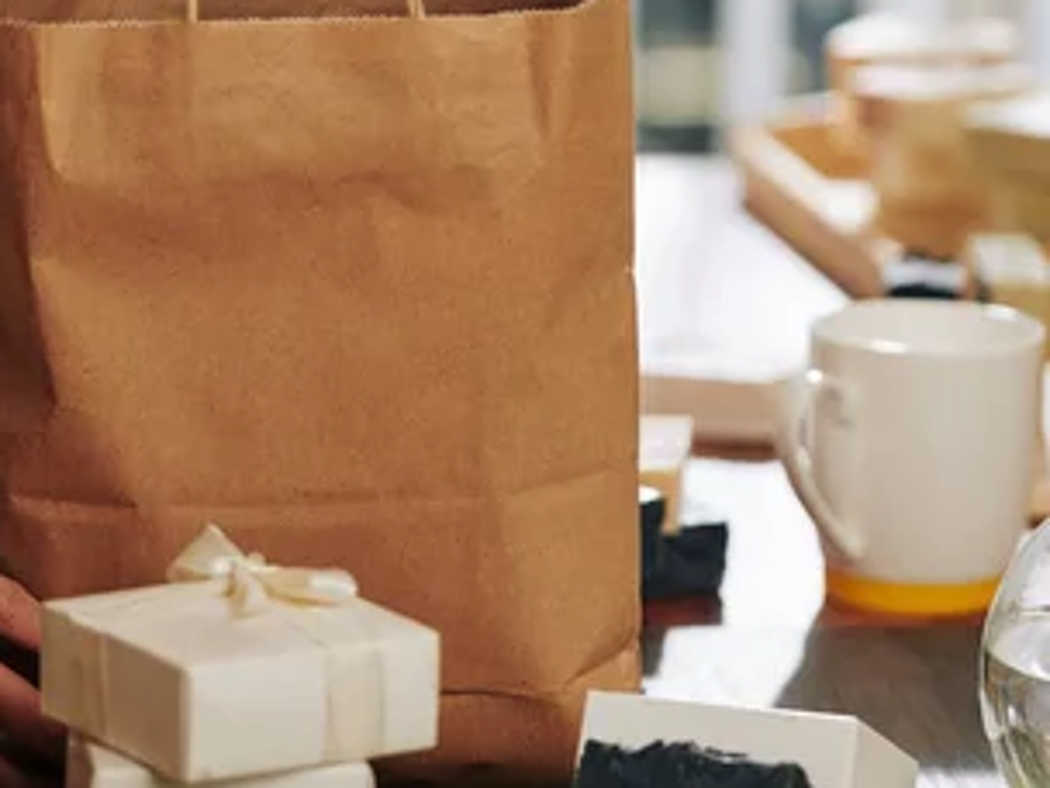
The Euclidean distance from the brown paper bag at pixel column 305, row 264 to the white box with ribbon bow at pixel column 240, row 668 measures 0.2 m.
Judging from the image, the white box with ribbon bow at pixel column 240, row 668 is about 0.1 m long.
